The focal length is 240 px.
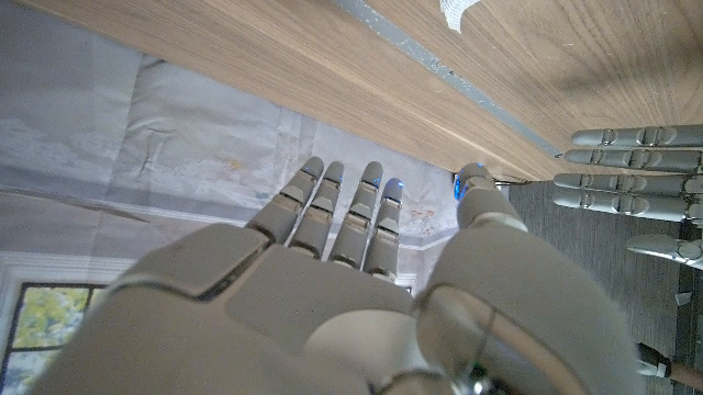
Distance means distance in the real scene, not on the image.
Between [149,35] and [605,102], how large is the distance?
56.1 centimetres

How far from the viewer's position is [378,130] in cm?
48.9

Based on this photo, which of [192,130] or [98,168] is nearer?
[98,168]

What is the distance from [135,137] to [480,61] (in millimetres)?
441

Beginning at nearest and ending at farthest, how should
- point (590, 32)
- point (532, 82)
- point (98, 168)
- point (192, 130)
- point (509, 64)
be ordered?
point (590, 32) < point (509, 64) < point (532, 82) < point (98, 168) < point (192, 130)

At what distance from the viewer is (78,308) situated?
0.982 ft

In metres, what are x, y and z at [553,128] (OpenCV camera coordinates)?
(0.309, -0.112, 0.383)

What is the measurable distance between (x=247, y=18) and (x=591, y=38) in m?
0.321

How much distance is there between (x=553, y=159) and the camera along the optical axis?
510 mm

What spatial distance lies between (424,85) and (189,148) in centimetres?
34.7

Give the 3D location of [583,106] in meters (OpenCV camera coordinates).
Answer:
(0.293, -0.118, 0.314)

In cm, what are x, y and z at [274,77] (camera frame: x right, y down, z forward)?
(-11.7, -17.1, 35.0)

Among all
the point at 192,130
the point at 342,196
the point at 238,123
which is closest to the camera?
the point at 192,130

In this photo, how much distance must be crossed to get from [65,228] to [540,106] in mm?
616

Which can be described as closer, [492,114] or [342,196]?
[492,114]

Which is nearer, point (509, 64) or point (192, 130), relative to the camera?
point (509, 64)

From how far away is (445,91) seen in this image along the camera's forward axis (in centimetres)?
32.6

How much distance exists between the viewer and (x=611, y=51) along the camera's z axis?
0.225 m

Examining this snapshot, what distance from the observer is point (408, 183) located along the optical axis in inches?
24.29

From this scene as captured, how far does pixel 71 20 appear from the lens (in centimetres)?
28.9

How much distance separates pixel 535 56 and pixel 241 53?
1.083 feet

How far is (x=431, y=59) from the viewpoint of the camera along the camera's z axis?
269 millimetres

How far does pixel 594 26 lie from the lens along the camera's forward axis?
0.666 feet
